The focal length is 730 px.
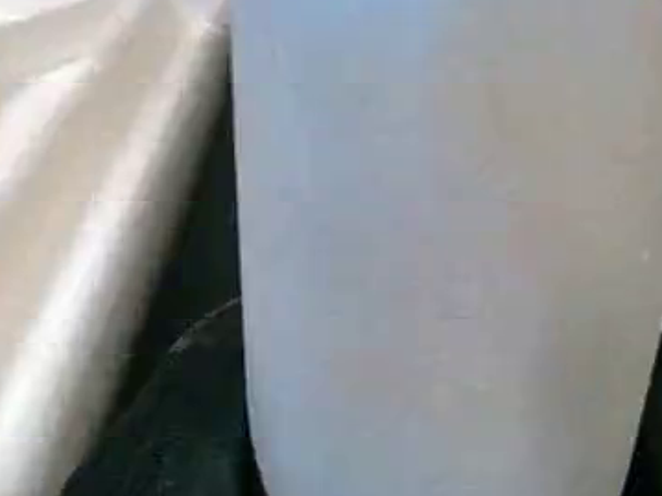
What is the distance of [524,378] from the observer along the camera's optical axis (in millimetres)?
60

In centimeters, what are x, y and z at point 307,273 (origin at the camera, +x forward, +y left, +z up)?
(6.2, 0.2, -0.2)

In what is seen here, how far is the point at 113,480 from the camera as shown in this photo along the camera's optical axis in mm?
68

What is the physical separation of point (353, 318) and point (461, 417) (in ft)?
0.041

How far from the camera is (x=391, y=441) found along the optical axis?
0.063 meters

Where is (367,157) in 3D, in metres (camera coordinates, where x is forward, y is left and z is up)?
(0.056, -0.003, 0.007)

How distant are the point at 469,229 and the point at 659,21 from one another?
2.0cm

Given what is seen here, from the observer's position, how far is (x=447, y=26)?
51 millimetres

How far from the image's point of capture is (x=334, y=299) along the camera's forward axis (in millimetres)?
61

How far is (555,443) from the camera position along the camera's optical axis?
6.3 centimetres

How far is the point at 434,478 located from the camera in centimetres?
6.3

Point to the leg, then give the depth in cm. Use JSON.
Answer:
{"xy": [489, 225], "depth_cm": 5.5}

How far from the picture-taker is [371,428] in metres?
0.063

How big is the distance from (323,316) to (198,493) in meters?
0.022
